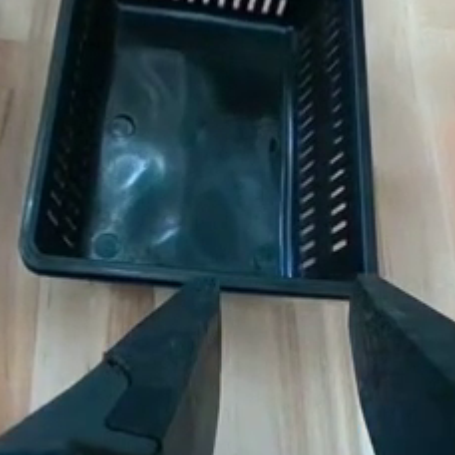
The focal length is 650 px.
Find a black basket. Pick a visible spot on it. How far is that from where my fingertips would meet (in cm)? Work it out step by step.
Where the fingertips would meet: at (294, 308), depth: about 11.0 cm
Black basket: at (200, 178), depth: about 27.5 cm
Ahead = object depth - fingertip depth = 27.5 - 11.0 = 16.5 cm
Right of the fingertips: about -2.5 cm
Down from the fingertips: about -2.6 cm
Total distance = sqrt(ahead^2 + right^2 + down^2) = sqrt(16.5^2 + (-2.5)^2 + (-2.6)^2) = 16.9 cm
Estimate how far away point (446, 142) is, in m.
0.31
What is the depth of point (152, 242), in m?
0.26
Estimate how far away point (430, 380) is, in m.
0.07
